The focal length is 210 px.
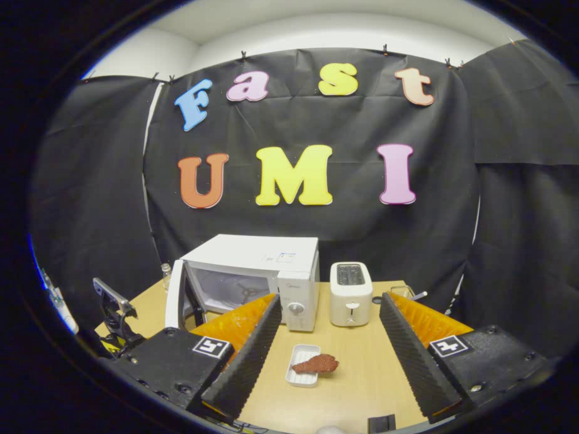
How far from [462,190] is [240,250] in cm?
100.6

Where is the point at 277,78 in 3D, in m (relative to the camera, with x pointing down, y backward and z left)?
(-0.831, -0.823, 0.105)

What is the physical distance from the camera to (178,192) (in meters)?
1.03

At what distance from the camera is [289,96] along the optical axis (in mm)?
838

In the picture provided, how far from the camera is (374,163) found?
0.80 meters

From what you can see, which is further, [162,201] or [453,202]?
[162,201]

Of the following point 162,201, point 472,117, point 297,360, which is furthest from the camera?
point 162,201

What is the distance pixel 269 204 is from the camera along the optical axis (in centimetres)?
95.7

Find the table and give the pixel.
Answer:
(352, 390)

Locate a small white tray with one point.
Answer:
(301,380)

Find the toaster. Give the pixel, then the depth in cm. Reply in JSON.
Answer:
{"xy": [350, 294], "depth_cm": 49.2}

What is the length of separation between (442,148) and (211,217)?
1.23m

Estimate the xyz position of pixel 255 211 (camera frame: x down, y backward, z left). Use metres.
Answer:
(-0.033, -0.969, 0.165)

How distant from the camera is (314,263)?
1.966 feet

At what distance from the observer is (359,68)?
0.72 meters

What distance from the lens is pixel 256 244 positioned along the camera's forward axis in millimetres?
681

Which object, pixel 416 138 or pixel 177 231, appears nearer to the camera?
pixel 416 138

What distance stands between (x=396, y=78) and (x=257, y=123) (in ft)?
2.53

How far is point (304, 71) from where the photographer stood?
2.576ft

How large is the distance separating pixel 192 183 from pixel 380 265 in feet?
3.59
